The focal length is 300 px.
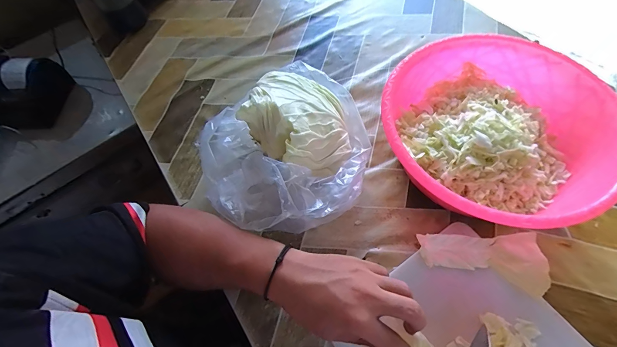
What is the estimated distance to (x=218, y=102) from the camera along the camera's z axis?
458 mm

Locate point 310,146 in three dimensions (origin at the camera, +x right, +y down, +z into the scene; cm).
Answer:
(0.2, -2.9, 32.4)

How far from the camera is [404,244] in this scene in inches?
13.62

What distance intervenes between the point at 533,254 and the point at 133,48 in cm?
65.5

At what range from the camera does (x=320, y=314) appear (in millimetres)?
247

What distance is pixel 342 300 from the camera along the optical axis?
0.25 meters

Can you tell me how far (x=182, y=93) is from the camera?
0.47 meters

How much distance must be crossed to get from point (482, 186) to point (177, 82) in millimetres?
455

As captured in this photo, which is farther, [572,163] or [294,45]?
[294,45]

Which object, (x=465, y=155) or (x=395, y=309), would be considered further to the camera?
(x=465, y=155)

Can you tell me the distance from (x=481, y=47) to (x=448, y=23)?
169 millimetres

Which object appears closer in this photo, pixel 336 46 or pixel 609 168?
pixel 609 168

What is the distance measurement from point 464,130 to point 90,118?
0.74m

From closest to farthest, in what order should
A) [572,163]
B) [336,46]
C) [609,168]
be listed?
[609,168] → [572,163] → [336,46]

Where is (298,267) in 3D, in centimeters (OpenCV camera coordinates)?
(-0.9, 8.5, 27.0)

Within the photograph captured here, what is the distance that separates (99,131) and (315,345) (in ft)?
2.17

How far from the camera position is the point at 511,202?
0.32m

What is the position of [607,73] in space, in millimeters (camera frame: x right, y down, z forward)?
(1639, -549, 1638)

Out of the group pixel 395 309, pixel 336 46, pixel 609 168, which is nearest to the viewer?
pixel 395 309

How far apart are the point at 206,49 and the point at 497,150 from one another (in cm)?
46.7

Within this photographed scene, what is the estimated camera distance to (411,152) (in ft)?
1.09

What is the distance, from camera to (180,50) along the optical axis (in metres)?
0.51

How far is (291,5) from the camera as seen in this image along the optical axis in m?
0.56
